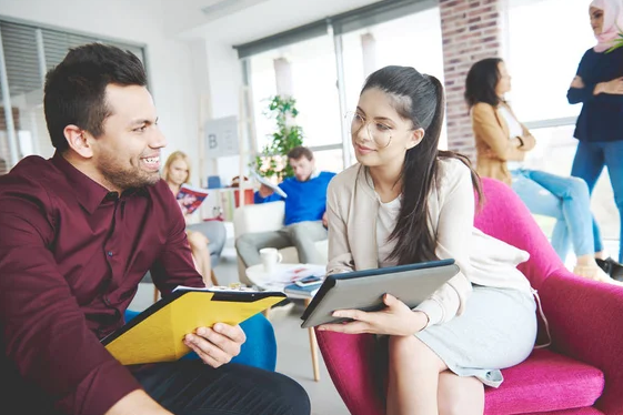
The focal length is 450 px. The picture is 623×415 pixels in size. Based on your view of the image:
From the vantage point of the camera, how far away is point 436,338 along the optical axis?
43.4 inches

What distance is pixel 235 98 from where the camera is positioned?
662cm

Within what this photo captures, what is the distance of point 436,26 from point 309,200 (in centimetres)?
292

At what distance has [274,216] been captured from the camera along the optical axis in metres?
3.92

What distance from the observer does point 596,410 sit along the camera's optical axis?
1153 mm

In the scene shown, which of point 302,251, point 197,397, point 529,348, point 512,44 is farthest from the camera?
point 512,44

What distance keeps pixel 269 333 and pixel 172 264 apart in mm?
346

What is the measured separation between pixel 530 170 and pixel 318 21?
3.71 metres

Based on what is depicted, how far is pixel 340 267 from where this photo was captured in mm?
1369

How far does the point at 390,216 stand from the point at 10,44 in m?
5.07

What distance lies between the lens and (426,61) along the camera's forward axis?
530cm

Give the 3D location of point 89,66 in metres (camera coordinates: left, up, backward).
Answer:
(0.52, 0.33, -1.04)

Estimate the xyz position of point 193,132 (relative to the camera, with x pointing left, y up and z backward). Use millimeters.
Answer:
(1652, 1051, -6300)

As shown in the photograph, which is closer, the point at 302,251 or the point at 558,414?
the point at 558,414

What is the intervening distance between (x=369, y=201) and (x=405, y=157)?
18cm

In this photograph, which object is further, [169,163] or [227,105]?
[227,105]

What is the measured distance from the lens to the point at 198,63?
623 centimetres

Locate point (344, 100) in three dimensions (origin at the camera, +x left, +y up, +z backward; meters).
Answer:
(-0.43, 1.38, -5.82)

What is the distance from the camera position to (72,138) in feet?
3.44

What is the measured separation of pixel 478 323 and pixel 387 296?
1.15ft

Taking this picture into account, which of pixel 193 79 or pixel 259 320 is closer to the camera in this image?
pixel 259 320

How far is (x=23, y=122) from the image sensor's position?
4.80 m

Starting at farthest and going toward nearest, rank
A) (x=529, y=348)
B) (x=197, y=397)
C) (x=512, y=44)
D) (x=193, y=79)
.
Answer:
(x=193, y=79) > (x=512, y=44) > (x=529, y=348) > (x=197, y=397)
